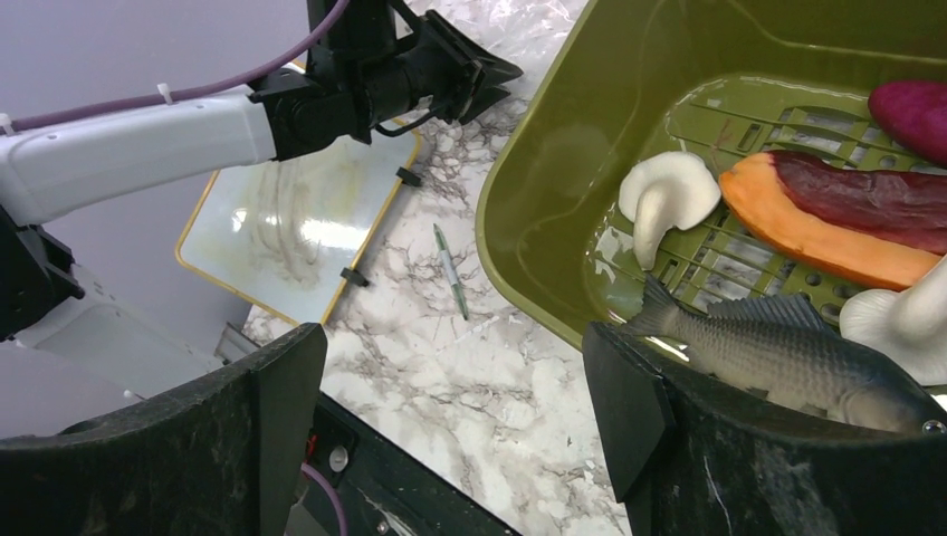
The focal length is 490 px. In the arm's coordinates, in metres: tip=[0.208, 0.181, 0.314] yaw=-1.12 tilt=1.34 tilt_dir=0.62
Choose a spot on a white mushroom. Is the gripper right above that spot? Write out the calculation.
White mushroom: at (669, 194)
Going straight down, the gripper lands at: (688, 419)
Gap right in the image ≈ 0.028 m (as if seen from straight overhead; perspective puts the point's pixel left of the landing spot)
Gap up in the image ≈ 0.162 m
Image right, in the arm's axes = (cos(yaw), sin(yaw)) = (cos(-1.12), sin(-1.12)) = (0.436, -0.900)
Image up, in the arm's axes = (-sin(yaw), cos(yaw)) = (0.900, 0.436)
Move = gap right * image right + gap up * image up = 0.028 * (0.436, -0.900) + 0.162 * (0.900, 0.436) = (0.158, 0.045) m
Target = tip + move = (0.208, 0.181) + (0.158, 0.045) = (0.366, 0.226) m
Length of the move = sqrt(0.158^2 + 0.045^2) = 0.164 m
Lined up (within 0.02 m)? 0.164 >= 0.02, so no
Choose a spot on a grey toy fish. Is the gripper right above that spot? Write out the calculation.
Grey toy fish: at (761, 343)
Going straight down, the gripper lands at: (688, 419)
Gap right in the image ≈ 0.065 m
Gap up in the image ≈ 0.038 m
Image right, in the arm's axes = (cos(yaw), sin(yaw)) = (cos(-1.12), sin(-1.12)) = (0.436, -0.900)
Image up, in the arm's axes = (-sin(yaw), cos(yaw)) = (0.900, 0.436)
Move = gap right * image right + gap up * image up = 0.065 * (0.436, -0.900) + 0.038 * (0.900, 0.436) = (0.063, -0.042) m
Target = tip + move = (0.208, 0.181) + (0.063, -0.042) = (0.271, 0.139) m
Length of the move = sqrt(0.063^2 + (-0.042)^2) = 0.076 m
Lined up (within 0.02 m)? 0.076 >= 0.02, so no
